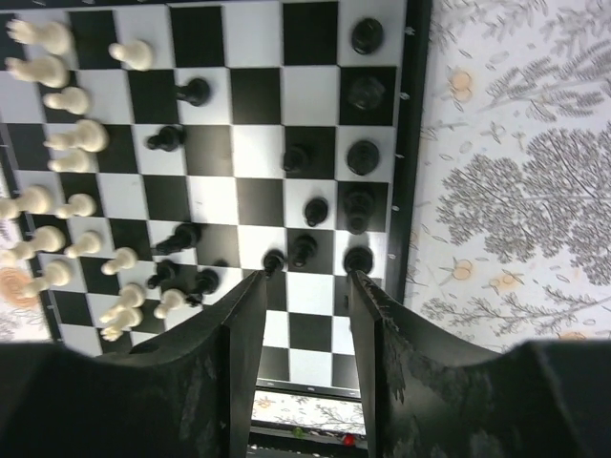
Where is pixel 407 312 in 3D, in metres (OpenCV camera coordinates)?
(0.026, 0.021, 0.100)

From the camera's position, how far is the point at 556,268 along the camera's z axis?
0.239 meters

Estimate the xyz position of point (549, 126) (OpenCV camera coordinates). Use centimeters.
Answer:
(13.7, -6.1, 21.0)

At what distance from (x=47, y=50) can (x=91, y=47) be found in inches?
1.17

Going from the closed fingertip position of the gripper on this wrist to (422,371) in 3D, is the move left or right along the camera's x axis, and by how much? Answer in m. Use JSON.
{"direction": "right", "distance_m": 0.019}

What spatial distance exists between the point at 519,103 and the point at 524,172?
0.040 metres

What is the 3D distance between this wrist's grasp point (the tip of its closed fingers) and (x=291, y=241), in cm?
9.5

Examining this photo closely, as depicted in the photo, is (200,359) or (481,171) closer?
(200,359)

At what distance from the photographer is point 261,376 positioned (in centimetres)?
28.8

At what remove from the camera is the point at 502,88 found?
0.208 m

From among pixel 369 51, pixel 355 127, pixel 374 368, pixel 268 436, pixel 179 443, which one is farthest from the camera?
pixel 268 436

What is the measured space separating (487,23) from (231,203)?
0.582ft

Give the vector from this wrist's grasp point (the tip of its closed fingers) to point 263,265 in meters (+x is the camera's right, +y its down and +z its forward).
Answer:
(-0.029, 0.003, 0.103)

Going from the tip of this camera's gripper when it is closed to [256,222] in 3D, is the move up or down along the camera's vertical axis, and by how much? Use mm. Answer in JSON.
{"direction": "up", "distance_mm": 26}

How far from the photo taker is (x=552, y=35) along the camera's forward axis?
0.195m

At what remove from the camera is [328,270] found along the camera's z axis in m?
0.246

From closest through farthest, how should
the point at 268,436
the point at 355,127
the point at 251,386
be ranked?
the point at 251,386
the point at 355,127
the point at 268,436

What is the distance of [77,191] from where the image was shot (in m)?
0.255

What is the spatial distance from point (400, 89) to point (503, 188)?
0.089 meters

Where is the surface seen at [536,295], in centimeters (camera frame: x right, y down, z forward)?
(15.1, 4.2, 24.8)

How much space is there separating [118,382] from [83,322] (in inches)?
12.00

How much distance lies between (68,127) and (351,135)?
182mm

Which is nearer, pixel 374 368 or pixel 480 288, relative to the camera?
pixel 374 368

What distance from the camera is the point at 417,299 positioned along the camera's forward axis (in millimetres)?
262

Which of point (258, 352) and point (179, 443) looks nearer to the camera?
point (179, 443)

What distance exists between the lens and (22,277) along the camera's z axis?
1.027 feet

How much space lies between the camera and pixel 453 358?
6.6cm
